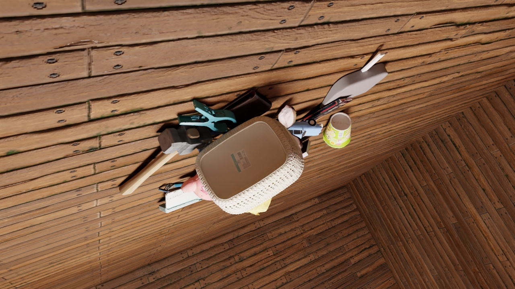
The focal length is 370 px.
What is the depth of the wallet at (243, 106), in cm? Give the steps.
Opposite edges: (225, 123), (271, 101)
Real size ≈ 11.4 cm
Apparent size = √((271 − 225)² + (123 − 101)²) = 51 px
Depth = focal length × real size ÷ apparent size = 370 × 11.4 ÷ 51 = 82.7 cm
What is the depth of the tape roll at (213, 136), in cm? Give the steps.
Opposite edges: (197, 150), (228, 128)
Real size ≈ 9.4 cm
Apparent size = √((228 − 197)² + (150 − 128)²) = 38 px
Depth = focal length × real size ÷ apparent size = 370 × 9.4 ÷ 38 = 91.5 cm
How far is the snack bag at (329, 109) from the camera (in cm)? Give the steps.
Opposite edges: (305, 121), (349, 97)
Real size ≈ 15.0 cm
Apparent size = √((349 − 305)² + (121 − 97)²) = 50 px
Depth = focal length × real size ÷ apparent size = 370 × 15.0 ÷ 50 = 111.0 cm
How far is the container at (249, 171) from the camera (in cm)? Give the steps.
Opposite edges: (204, 190), (294, 136)
Real size ≈ 23.9 cm
Apparent size = √((294 − 204)² + (190 − 136)²) = 105 px
Depth = focal length × real size ÷ apparent size = 370 × 23.9 ÷ 105 = 84.2 cm
